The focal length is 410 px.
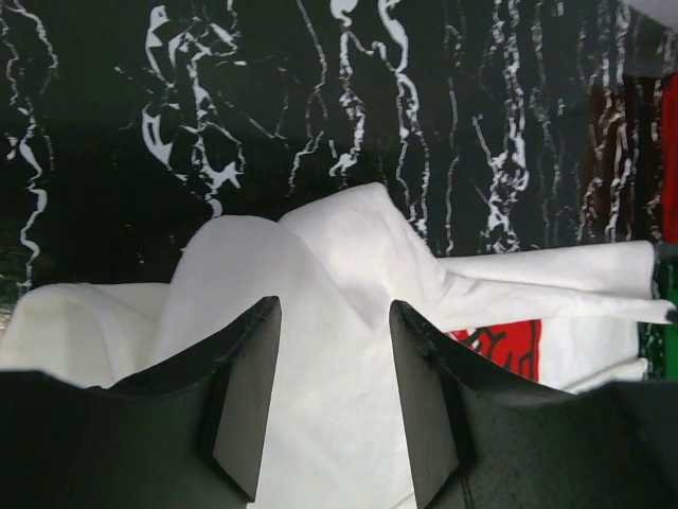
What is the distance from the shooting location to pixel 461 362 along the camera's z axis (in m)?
0.090

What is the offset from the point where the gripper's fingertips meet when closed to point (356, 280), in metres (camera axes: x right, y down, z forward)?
(0.011, -0.006, 0.098)

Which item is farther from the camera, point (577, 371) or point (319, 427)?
point (577, 371)

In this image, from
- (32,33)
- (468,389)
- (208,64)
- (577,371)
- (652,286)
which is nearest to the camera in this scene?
(468,389)

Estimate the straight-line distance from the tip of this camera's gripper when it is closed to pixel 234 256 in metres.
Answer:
0.066

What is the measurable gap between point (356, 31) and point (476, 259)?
7.77 inches

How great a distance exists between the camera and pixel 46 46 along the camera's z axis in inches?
7.17

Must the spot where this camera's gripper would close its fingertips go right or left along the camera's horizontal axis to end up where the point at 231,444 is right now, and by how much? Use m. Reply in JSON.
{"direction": "left", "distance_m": 0.021}

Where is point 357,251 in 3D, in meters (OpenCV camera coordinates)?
(0.010, -0.004, 0.245)

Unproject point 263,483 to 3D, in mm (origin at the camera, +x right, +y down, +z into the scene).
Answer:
(-47, 136, 249)

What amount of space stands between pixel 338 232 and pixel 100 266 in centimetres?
12.3

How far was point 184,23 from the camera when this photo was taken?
21.3cm

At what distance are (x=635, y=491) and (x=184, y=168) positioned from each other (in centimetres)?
22.2

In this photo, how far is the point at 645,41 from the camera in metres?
0.502

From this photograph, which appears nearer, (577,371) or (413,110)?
(413,110)

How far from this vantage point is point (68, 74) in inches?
7.36

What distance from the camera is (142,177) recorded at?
0.677 ft

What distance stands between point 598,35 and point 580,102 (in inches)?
3.24

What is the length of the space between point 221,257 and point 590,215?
42.6cm

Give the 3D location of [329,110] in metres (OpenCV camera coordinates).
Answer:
(-0.007, -0.094, 0.264)

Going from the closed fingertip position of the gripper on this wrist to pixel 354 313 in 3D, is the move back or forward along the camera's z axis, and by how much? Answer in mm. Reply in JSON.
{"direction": "forward", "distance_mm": 87}

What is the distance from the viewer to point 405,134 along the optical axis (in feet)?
0.981

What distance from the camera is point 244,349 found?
96mm

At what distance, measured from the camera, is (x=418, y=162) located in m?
0.308

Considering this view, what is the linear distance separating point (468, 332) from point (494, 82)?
214 millimetres

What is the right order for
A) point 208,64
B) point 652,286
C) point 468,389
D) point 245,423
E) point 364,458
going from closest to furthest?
point 468,389 → point 245,423 → point 208,64 → point 364,458 → point 652,286

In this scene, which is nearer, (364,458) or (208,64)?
(208,64)
